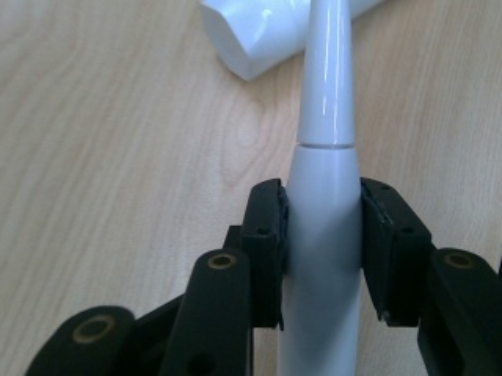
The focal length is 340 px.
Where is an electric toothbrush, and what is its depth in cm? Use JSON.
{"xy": [317, 348], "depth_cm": 9.6}
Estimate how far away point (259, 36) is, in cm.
13.3
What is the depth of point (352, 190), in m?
0.091
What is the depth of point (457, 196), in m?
0.162
